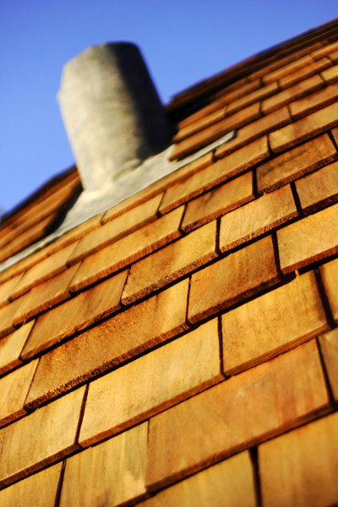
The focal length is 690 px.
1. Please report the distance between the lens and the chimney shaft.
151.5 centimeters
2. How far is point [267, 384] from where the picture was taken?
81.0 centimeters
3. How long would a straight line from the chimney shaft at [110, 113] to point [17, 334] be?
60.0 centimeters
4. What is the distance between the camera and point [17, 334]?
112.1 centimeters
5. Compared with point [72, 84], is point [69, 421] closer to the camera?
yes
